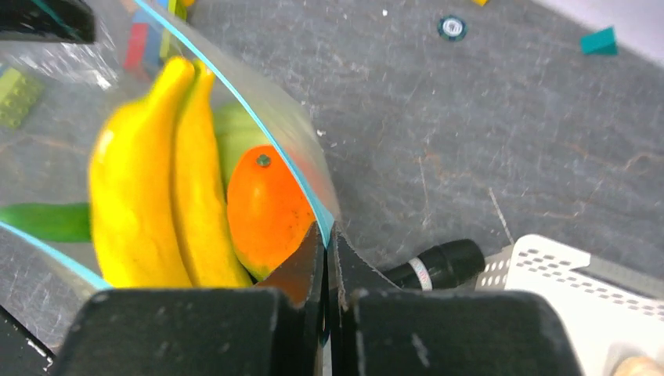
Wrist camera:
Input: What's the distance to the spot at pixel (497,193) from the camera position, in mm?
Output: 392mm.
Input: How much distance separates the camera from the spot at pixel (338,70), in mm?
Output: 434mm.
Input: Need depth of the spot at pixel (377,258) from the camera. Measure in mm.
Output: 367mm.
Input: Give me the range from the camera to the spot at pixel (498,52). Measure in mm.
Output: 450mm.
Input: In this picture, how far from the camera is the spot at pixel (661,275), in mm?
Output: 370mm.
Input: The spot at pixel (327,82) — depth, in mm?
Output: 428mm.
